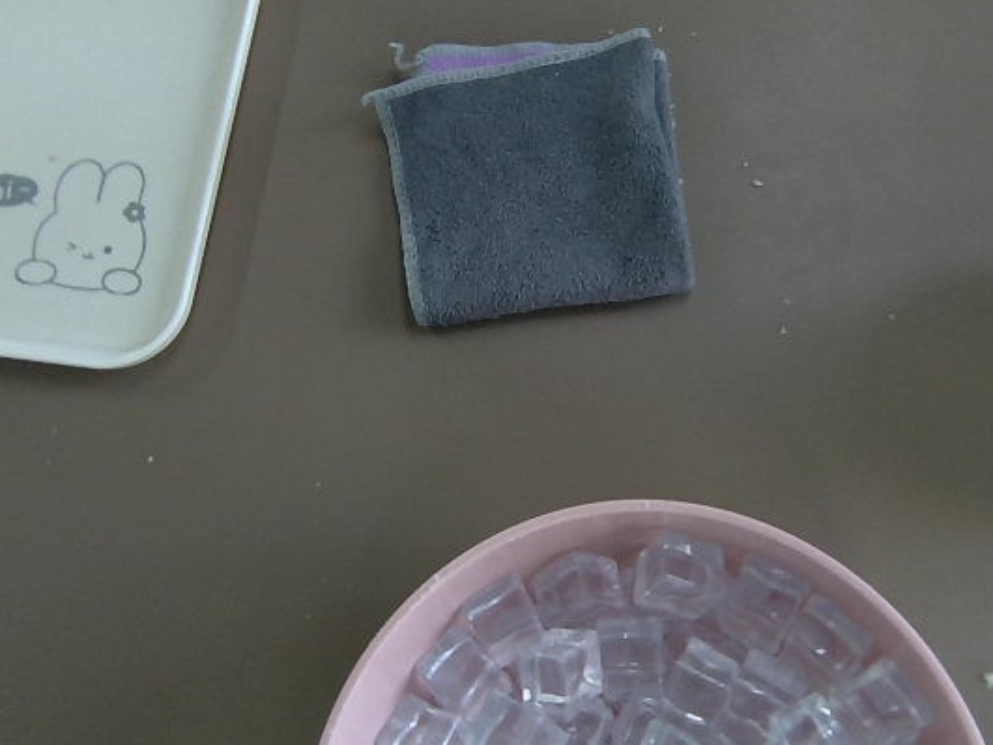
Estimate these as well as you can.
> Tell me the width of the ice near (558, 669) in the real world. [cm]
2.8
